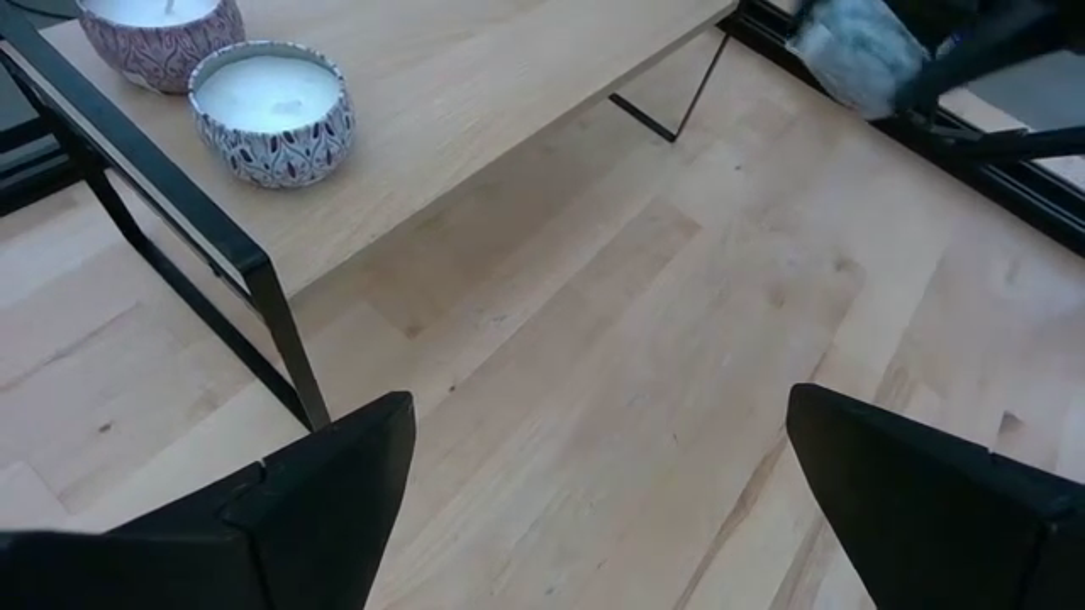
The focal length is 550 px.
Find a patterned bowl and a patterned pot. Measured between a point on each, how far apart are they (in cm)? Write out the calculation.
Patterned bowl: pixel (273, 109), depth ≈ 22.8 cm
Patterned pot: pixel (277, 158), depth ≈ 22.0 cm
Offset in the image plane ≈ 2.4 cm
Depth offset = 22.8 − 22.0 = 0.8 cm
Distance = √(offset in the image plane² + depth offset²) = √(2.4² + 0.8²) = 2.5 cm
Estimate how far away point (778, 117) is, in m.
0.58
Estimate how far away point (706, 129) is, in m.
0.55
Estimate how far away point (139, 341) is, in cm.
34.1
